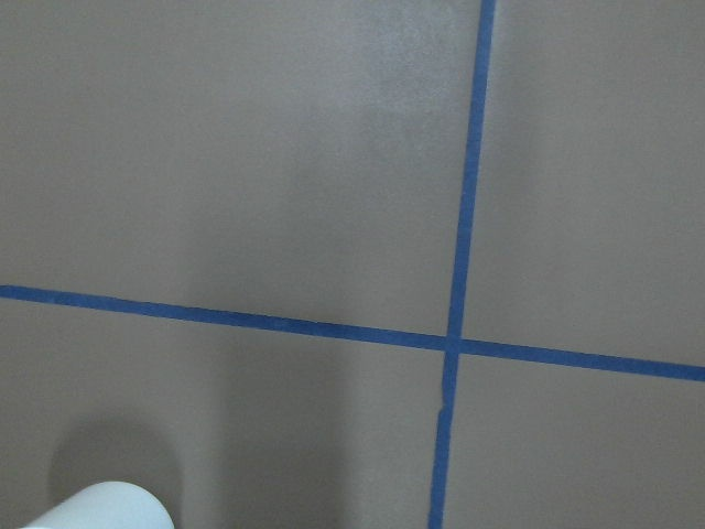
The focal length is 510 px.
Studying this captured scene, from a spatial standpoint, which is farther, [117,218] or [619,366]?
[117,218]

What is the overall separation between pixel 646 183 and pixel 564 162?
5.7 cm

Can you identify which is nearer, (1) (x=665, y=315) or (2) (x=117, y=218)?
(1) (x=665, y=315)

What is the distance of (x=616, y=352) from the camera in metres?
0.346

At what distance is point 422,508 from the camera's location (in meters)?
0.348

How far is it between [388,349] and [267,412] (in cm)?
9.6

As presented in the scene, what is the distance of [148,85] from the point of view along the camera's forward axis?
376mm

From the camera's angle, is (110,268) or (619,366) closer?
(619,366)

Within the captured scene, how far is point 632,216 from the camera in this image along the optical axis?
350mm

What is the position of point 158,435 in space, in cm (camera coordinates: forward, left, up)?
(36.1, 13.9, -12.3)

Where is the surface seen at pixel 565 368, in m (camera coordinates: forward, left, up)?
(0.348, -0.144, -0.072)

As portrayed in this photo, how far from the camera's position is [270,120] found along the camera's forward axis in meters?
0.369

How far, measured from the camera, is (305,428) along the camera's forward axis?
35.5cm

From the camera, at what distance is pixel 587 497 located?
342mm

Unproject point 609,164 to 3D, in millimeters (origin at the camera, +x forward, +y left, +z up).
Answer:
(353, -177, 68)

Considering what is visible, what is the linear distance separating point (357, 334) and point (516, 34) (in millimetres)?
241

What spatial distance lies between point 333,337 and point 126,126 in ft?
0.713

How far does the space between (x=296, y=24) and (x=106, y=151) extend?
16.8 centimetres

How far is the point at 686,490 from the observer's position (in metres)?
0.339

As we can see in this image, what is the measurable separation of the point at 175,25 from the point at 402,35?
16.8 cm

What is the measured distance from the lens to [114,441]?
1.190ft
